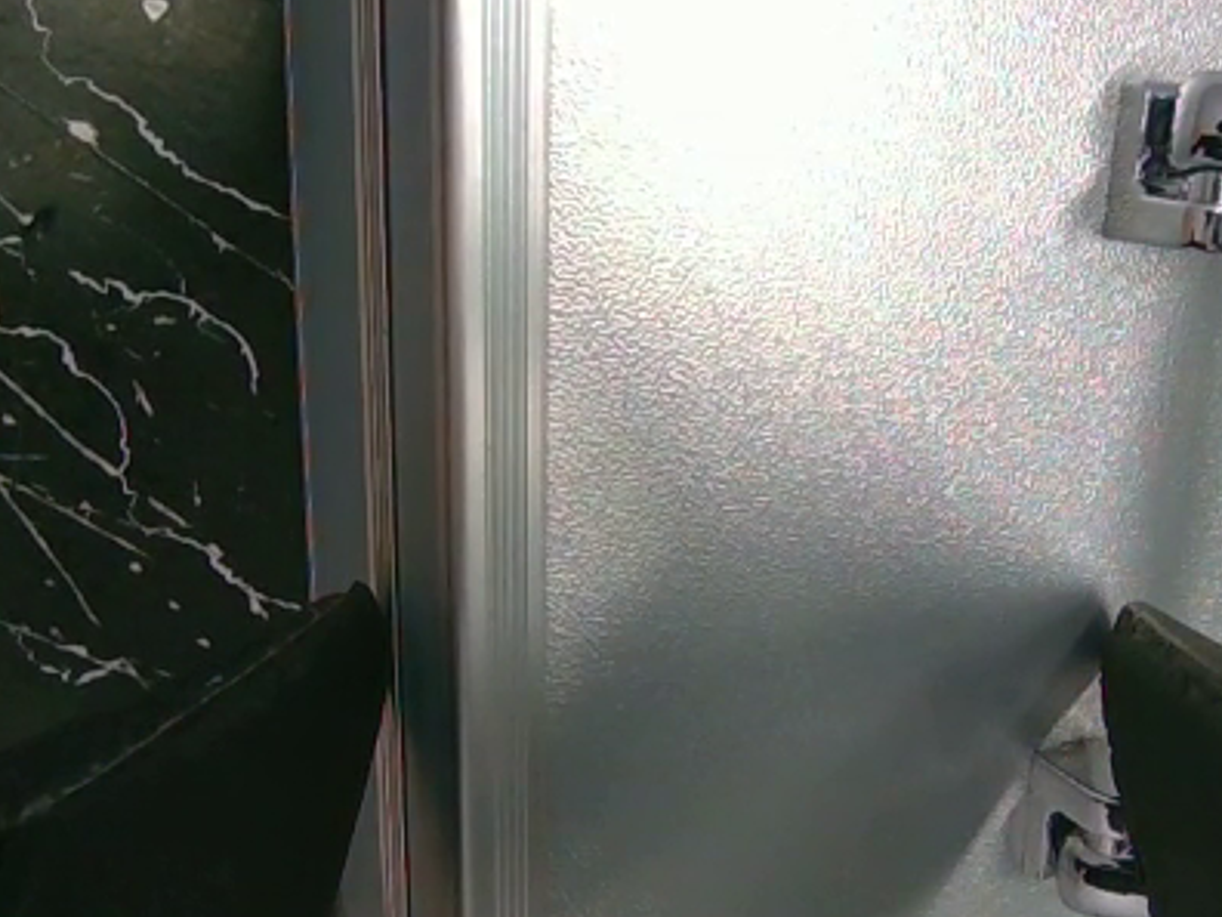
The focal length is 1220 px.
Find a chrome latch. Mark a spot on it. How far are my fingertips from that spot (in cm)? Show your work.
Where the fingertips would meet: at (737, 625), depth ~ 14.9 cm
Chrome latch: at (1066, 832), depth ~ 15.7 cm
Forward = object depth - fingertip depth = 15.7 - 14.9 = 0.8 cm
Right of the fingertips ~ 4.3 cm
Down from the fingertips ~ 2.8 cm
Total distance = sqrt(forward**2 + right**2 + down**2) = sqrt(0.8**2 + 4.3**2 + 2.8**2) = 5.2 cm
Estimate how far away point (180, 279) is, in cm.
23.9
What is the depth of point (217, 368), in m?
0.25
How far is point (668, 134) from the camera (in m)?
0.12
